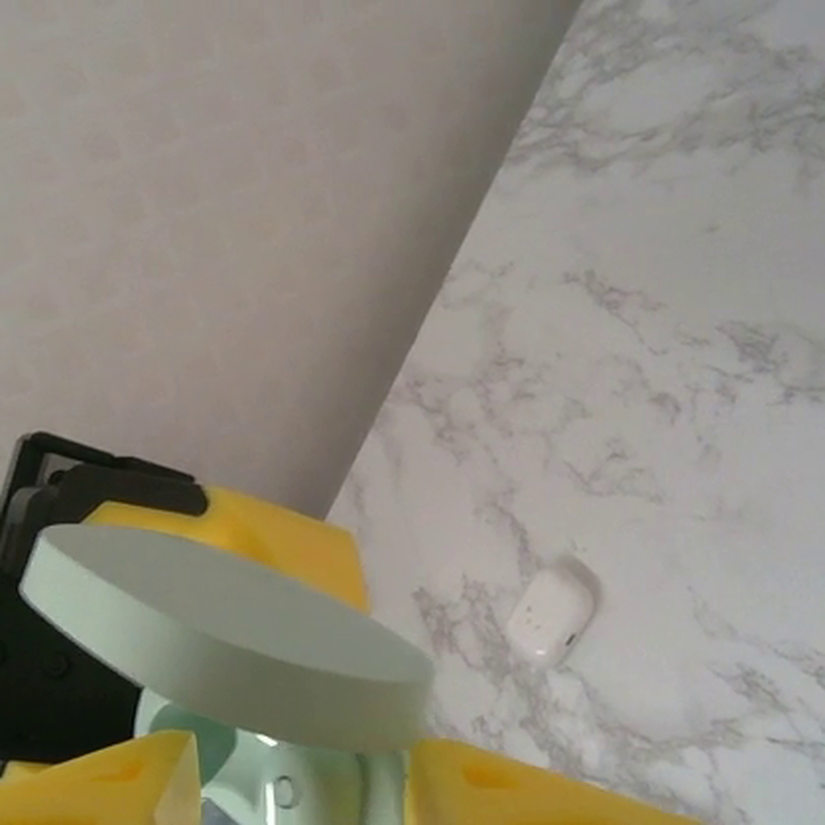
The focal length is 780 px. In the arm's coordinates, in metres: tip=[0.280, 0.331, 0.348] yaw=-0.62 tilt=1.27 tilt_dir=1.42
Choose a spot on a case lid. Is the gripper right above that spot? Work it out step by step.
Case lid: pixel (249, 648)
Spot straight below the gripper: (348, 774)
Error right in the image ≈ 0.018 m (measured in the arm's xy plane; from this camera angle, the point appears left of the landing spot)
Error up in the image ≈ 0.006 m
Image right, in the arm's axes = (cos(yaw), sin(yaw)) = (cos(-0.62), sin(-0.62)) = (0.814, -0.581)
Image up, in the arm's axes = (-sin(yaw), cos(yaw)) = (0.581, 0.814)
Move = error right × image right + error up × image up = 0.018 × (0.814, -0.581) + 0.006 × (0.581, 0.814) = (0.018, -0.006) m
New position = tip + move = (0.280, 0.331) + (0.018, -0.006) = (0.298, 0.325) m
Length of the move = √(0.018² + (-0.006)²) = 0.019 m
Lined up (within 0.02 m)? 0.019 < 0.02, so yes
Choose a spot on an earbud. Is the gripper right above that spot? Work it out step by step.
Earbud: pixel (314, 786)
Spot straight below the gripper: (348, 774)
Error right in the image ≈ -0.004 m
Error up in the image ≈ -0.001 m
Image right, in the arm's axes = (cos(yaw), sin(yaw)) = (cos(-0.62), sin(-0.62)) = (0.814, -0.581)
Image up, in the arm's axes = (-sin(yaw), cos(yaw)) = (0.581, 0.814)
Move = error right × image right + error up × image up = -0.004 × (0.814, -0.581) + (-0.001) × (0.581, 0.814) = (-0.004, 0.002) m
New position = tip + move = (0.280, 0.331) + (-0.004, 0.002) = (0.276, 0.333) m
Length of the move = √((-0.004)² + 0.002²) = 0.004 m
Lined up (within 0.02 m)? 0.004 < 0.02, so yes
